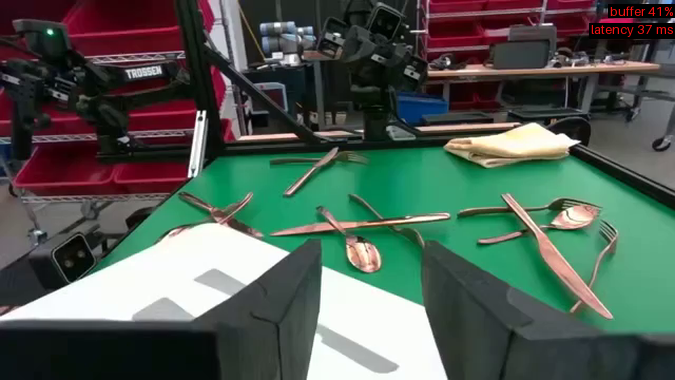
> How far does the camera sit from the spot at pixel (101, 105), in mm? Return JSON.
{"value_mm": 720}
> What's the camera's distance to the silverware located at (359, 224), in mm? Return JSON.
{"value_mm": 441}
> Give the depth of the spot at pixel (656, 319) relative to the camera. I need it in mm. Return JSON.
{"value_mm": 284}
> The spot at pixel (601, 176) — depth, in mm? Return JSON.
{"value_mm": 553}
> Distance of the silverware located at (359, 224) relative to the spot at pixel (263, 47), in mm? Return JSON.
{"value_mm": 2563}
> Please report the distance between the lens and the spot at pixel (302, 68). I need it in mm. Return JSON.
{"value_mm": 2688}
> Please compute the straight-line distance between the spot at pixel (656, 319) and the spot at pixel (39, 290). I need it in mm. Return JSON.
{"value_mm": 592}
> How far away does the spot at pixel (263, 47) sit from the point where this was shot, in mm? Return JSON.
{"value_mm": 2644}
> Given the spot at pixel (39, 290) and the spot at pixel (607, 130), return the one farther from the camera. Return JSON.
{"value": "spot at pixel (607, 130)"}
